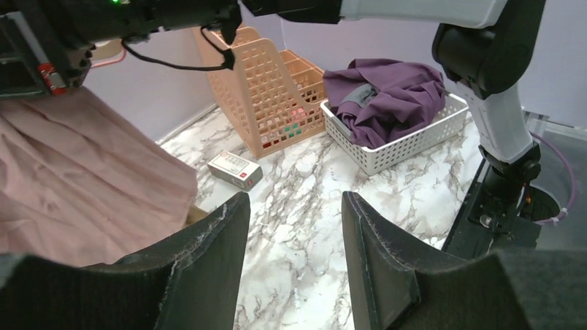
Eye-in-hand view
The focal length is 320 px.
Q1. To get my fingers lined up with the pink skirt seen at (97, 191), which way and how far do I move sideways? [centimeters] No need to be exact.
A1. Left by 17 cm

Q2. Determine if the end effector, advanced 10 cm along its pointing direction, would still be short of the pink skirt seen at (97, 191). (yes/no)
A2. No

